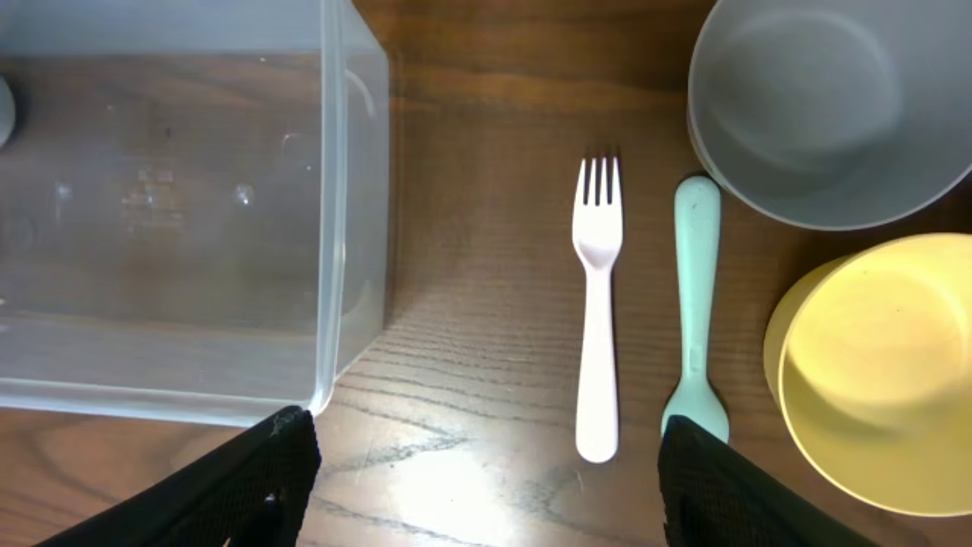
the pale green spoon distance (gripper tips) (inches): 7.9
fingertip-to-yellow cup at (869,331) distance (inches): 9.7
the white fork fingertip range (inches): 7.2
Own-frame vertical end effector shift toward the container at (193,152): up
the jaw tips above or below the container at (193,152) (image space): below
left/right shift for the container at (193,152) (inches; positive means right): -6.7
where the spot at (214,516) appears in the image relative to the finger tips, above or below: below
